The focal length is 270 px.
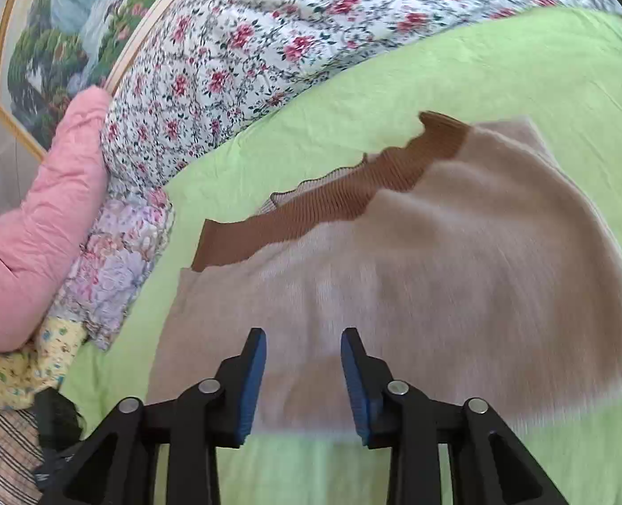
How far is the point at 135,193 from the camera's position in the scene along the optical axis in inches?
26.33

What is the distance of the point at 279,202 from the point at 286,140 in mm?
147

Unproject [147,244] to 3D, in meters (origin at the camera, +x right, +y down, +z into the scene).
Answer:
(-0.428, -0.025, 0.630)

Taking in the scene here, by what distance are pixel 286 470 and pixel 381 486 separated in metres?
0.069

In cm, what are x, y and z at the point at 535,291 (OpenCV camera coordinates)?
(12.2, 1.9, 11.1)

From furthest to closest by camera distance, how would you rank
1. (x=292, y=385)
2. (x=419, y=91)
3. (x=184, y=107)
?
(x=184, y=107)
(x=419, y=91)
(x=292, y=385)

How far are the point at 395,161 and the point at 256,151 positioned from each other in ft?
1.019

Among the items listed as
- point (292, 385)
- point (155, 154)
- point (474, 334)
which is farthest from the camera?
point (155, 154)

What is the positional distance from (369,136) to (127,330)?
1.990 feet

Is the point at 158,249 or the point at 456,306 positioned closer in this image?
the point at 456,306

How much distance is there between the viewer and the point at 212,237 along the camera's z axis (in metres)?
0.392

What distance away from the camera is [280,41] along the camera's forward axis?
34.4 centimetres

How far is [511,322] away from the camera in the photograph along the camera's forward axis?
0.115 meters

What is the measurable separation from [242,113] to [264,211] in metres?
0.242

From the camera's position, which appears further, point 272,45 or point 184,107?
point 184,107

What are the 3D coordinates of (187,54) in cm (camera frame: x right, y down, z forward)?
(-22.2, -37.0, 37.2)

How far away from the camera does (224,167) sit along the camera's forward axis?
53.6 centimetres

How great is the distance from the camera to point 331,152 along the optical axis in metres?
0.381

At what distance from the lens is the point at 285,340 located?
0.208 meters

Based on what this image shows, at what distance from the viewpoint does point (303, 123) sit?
42.6cm

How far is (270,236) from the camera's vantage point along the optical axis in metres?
0.323

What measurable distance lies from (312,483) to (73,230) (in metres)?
0.782
